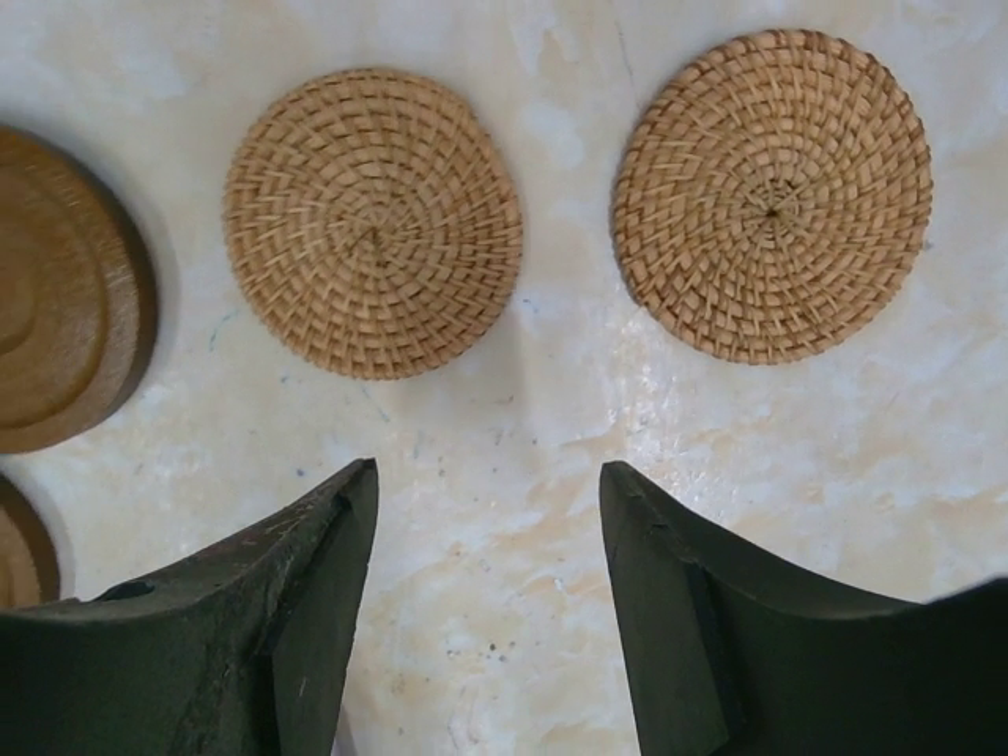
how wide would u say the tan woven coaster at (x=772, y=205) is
In reality, the tan woven coaster at (x=772, y=205) is 0.106 metres wide.
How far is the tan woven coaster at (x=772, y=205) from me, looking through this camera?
In camera coordinates, the tan woven coaster at (x=772, y=205) has a depth of 0.204 metres.
